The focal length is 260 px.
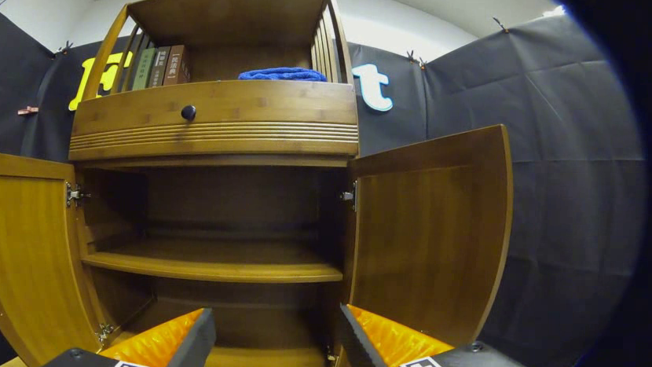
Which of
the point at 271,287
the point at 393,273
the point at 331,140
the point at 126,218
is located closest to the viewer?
the point at 393,273

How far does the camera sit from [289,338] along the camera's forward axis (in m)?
0.549

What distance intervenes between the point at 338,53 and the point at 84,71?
107.8 centimetres

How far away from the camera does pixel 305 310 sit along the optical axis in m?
0.727

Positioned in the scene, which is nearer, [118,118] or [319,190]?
[118,118]

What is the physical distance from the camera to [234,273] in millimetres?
395

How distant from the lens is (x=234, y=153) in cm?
38.0

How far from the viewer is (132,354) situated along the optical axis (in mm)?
60

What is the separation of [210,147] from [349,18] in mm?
1393

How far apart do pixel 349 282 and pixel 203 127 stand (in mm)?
385

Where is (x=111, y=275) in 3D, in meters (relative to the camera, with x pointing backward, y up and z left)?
(-0.402, -0.253, 0.505)

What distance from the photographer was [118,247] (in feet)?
1.420

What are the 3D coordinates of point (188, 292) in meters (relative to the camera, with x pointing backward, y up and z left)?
(-0.664, -0.413, 0.437)

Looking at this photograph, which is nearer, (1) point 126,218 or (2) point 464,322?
(2) point 464,322

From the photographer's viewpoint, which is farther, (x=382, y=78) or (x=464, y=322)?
(x=382, y=78)

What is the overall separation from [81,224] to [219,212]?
0.427 meters

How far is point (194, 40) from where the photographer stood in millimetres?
656

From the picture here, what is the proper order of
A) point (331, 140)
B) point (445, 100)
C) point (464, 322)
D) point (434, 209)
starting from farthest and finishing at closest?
point (445, 100)
point (331, 140)
point (434, 209)
point (464, 322)

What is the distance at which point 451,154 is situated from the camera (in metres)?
0.215

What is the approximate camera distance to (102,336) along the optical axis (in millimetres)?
283

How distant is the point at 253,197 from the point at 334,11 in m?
0.648

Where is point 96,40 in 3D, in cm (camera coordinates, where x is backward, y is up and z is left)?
(-62.6, 84.4, 102.8)
